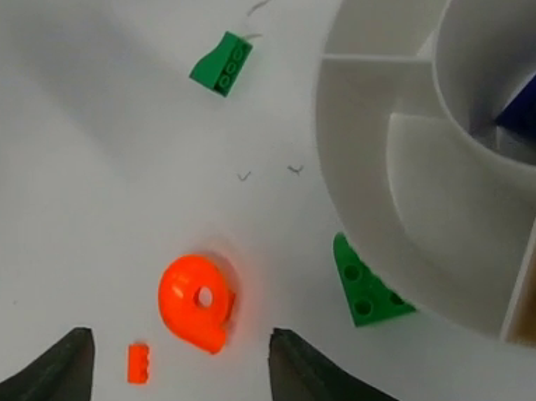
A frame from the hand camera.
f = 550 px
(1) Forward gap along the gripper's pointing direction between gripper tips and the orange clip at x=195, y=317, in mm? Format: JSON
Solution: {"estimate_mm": 97}
